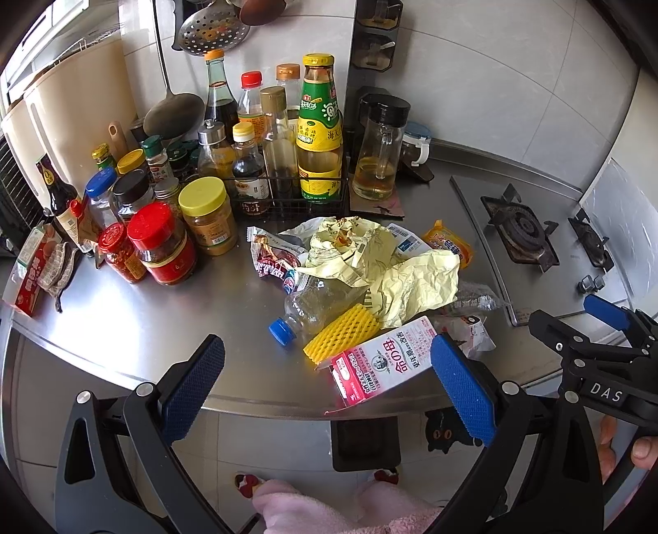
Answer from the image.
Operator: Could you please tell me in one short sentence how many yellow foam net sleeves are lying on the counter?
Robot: There is one yellow foam net sleeve on the counter.
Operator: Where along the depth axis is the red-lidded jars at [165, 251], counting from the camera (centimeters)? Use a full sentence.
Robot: Measured from the camera, the red-lidded jars at [165, 251] is 28.2 cm away.
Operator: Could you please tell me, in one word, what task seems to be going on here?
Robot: Cleaning
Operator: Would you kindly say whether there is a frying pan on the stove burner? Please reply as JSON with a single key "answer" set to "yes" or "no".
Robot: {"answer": "no"}
